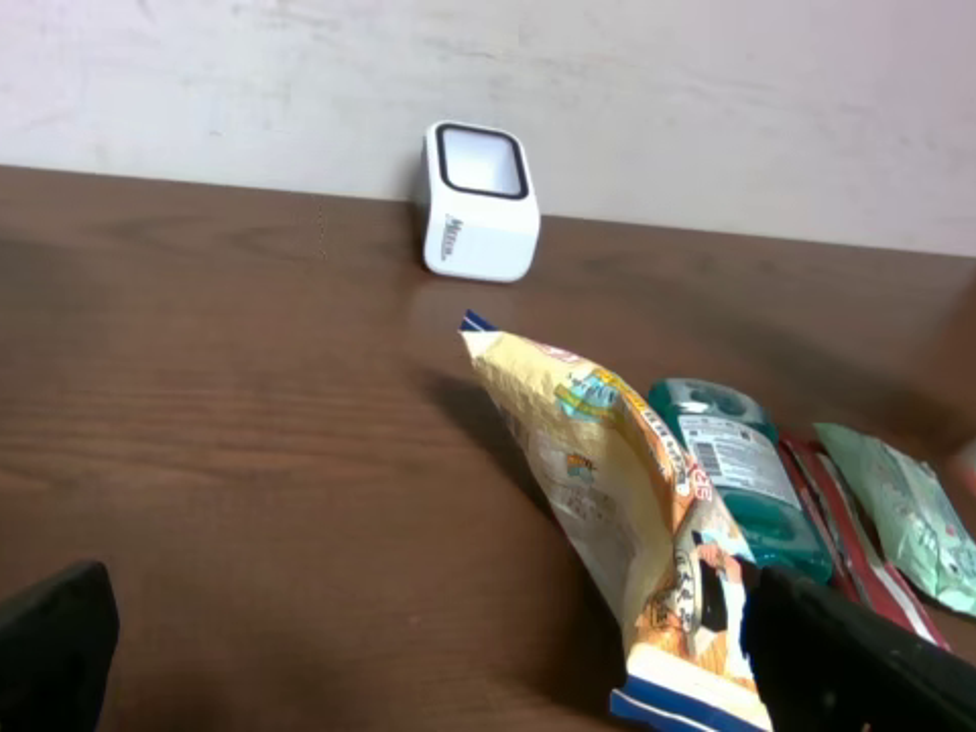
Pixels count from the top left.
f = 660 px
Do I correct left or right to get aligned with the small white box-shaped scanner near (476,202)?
Right, I think.
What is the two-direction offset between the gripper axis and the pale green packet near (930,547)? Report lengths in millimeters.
Move the gripper 256 millimeters to the right and 156 millimeters down.
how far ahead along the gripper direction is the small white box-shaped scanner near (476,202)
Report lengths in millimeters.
Looks like 431 millimeters.
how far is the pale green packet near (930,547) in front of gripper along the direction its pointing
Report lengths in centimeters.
18.7 centimeters or so.
